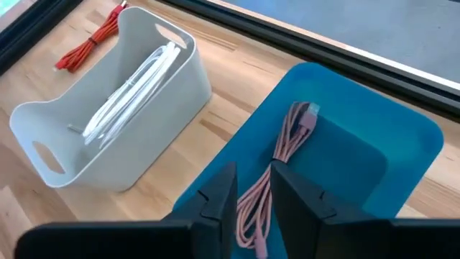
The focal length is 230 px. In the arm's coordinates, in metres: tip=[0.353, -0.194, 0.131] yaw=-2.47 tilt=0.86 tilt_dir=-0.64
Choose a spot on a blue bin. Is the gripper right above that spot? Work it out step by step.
Blue bin: pixel (402, 123)
Going straight down, the gripper lands at: (284, 209)
Offset right in the image ≈ 0.104 m
Offset up in the image ≈ 0.057 m
Image right, in the arm's axes = (cos(yaw), sin(yaw)) = (cos(-2.47), sin(-2.47)) = (-0.783, -0.622)
Image up, in the arm's axes = (-sin(yaw), cos(yaw)) = (0.622, -0.783)
Move = offset right × image right + offset up × image up = 0.104 × (-0.783, -0.622) + 0.057 × (0.622, -0.783) = (-0.046, -0.109) m
Target = tip + move = (0.353, -0.194) + (-0.046, -0.109) = (0.307, -0.303) m
Length of the move = √((-0.046)² + (-0.109)²) = 0.118 m
Lined up (within 0.02 m)? 0.118 ≥ 0.02, so no
